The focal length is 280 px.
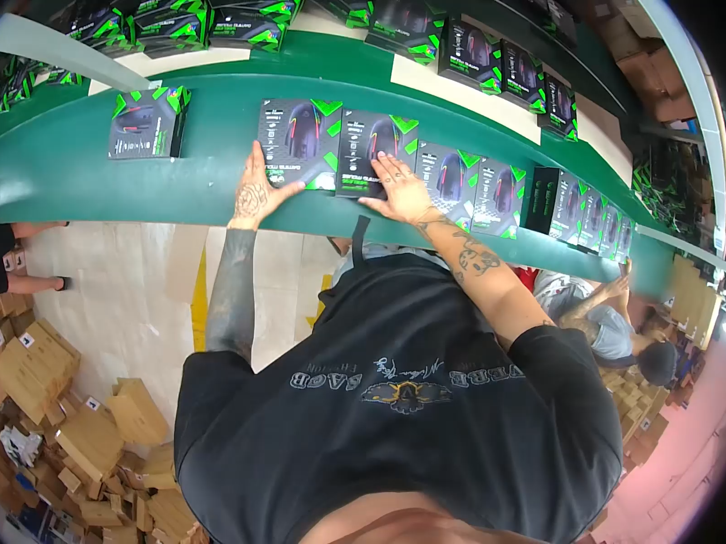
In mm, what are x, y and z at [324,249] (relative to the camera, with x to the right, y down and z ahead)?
(-165, -96, 1190)

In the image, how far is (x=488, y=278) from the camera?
0.375m

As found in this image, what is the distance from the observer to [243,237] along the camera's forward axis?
42.6cm

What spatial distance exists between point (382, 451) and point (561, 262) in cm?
91.9

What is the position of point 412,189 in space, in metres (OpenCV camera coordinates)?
(0.091, -0.150, 0.486)

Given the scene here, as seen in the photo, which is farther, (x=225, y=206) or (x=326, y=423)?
(x=225, y=206)

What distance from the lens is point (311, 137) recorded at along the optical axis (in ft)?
1.566

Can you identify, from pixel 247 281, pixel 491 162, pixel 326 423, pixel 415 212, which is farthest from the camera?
pixel 491 162

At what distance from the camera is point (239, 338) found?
1.269 feet

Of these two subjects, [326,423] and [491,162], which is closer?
[326,423]

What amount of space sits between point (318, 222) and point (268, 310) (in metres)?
0.961

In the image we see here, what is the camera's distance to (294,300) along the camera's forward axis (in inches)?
52.71

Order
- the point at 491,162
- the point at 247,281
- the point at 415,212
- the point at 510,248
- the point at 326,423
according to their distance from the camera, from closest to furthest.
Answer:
the point at 326,423
the point at 247,281
the point at 415,212
the point at 491,162
the point at 510,248

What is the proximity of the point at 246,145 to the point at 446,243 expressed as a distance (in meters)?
0.434

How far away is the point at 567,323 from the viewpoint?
2.681ft

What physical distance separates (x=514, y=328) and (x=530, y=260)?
56.4 cm

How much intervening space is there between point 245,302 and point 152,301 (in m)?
1.224

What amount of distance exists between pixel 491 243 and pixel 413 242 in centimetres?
21.4

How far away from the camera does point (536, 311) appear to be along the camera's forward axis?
30.8 cm

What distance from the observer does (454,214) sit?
1.925 ft

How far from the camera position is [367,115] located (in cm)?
48.7

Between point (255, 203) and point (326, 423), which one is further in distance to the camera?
point (255, 203)

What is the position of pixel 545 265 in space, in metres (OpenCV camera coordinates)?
(0.608, -0.027, 0.781)
